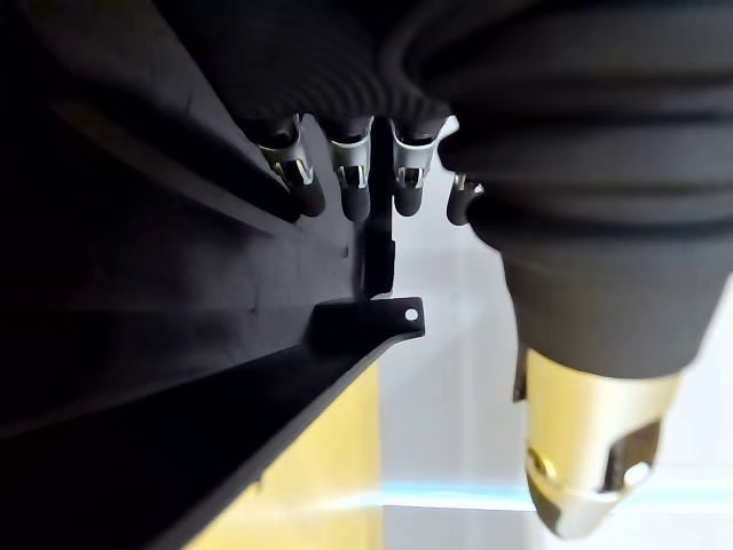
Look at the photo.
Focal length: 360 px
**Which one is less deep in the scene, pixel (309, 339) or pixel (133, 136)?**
pixel (133, 136)

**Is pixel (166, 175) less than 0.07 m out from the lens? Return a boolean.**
false

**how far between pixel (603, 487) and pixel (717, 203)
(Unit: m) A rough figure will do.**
0.08 m

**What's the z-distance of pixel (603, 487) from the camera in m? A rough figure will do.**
0.09 m

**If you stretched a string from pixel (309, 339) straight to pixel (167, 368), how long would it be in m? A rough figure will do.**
0.08 m

